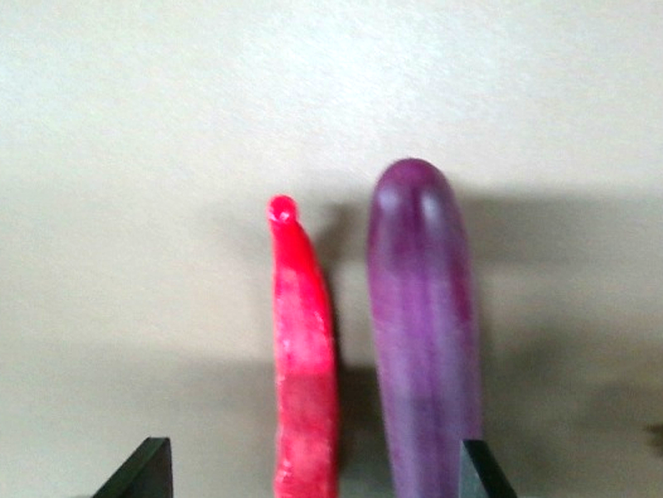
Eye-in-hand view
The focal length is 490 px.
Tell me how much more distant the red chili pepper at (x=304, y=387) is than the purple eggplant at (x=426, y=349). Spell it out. three centimetres
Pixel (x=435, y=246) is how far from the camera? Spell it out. seventeen centimetres
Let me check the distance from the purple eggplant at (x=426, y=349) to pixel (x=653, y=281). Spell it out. ten centimetres
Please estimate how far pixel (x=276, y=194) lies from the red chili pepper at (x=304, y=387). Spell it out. nine centimetres
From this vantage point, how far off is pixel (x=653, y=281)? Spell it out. twenty centimetres
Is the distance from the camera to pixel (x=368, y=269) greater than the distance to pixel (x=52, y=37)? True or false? false
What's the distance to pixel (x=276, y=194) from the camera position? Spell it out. twenty-two centimetres
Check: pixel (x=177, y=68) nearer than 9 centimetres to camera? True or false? false
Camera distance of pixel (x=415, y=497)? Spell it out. twenty centimetres
